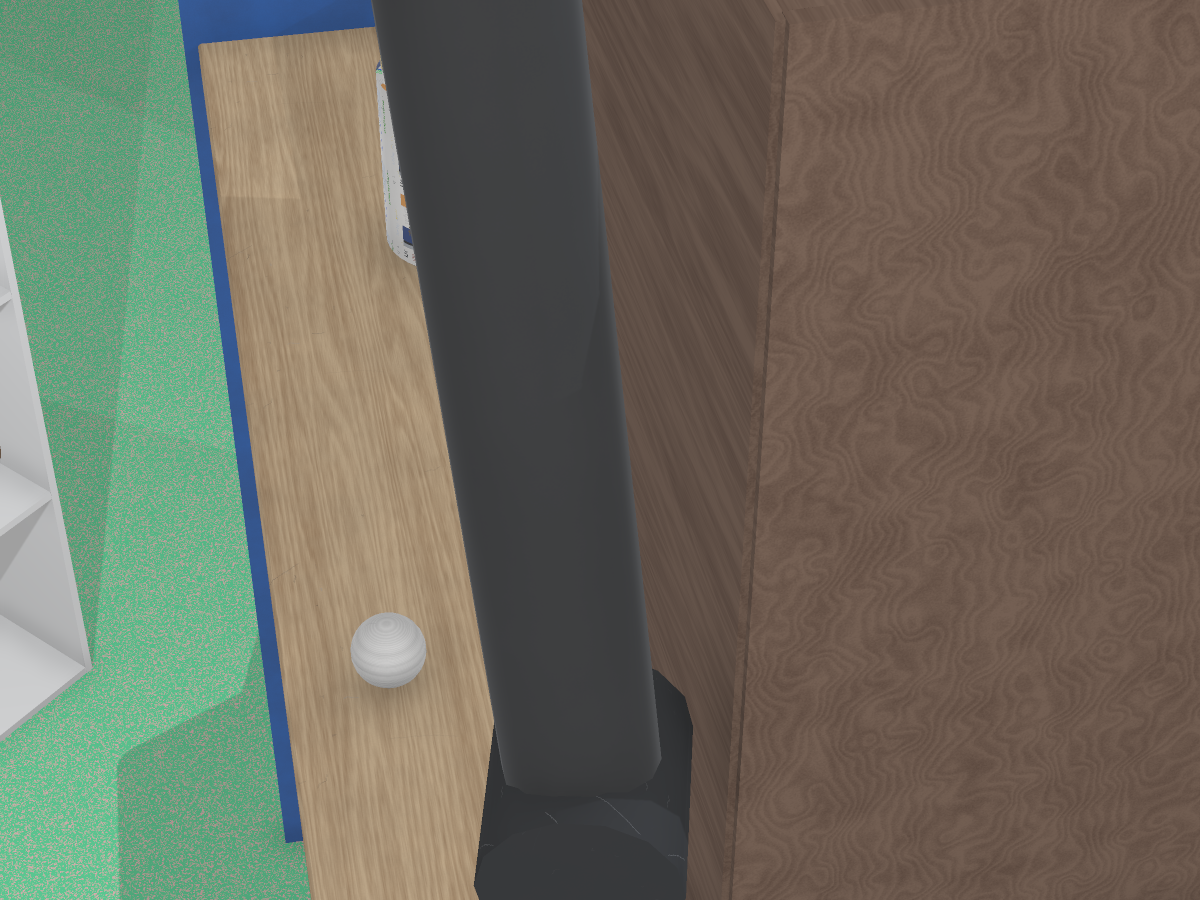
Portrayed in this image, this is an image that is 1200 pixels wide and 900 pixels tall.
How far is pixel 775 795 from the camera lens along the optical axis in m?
1.019

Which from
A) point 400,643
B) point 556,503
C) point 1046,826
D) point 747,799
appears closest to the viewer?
point 556,503

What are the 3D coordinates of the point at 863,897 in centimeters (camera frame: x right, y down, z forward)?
(11.9, 20.3, 108.3)

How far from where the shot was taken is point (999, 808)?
1.065 metres

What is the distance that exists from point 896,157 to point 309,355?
2.375ft

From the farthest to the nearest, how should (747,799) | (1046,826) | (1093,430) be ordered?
(1046,826) > (747,799) > (1093,430)

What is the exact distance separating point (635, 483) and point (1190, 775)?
28.5 centimetres

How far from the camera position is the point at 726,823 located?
1030 mm

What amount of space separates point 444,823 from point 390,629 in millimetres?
109

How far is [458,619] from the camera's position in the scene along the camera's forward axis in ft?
4.285

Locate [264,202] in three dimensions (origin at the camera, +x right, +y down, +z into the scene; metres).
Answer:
(-0.224, -0.165, 1.598)

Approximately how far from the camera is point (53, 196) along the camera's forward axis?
10.368ft

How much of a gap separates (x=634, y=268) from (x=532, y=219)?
0.286 m

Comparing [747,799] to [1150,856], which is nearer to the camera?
[747,799]

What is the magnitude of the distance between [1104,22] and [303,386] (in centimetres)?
75.3

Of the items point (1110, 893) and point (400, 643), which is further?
point (400, 643)

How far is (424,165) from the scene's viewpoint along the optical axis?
742 mm

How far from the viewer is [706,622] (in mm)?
1005

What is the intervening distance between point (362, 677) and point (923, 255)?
1.682 ft

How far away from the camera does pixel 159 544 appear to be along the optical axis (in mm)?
2662

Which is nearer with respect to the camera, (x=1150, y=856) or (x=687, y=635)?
(x=687, y=635)

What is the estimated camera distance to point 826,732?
100.0 cm

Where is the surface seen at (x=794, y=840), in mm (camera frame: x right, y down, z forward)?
(85, 170, 1043)
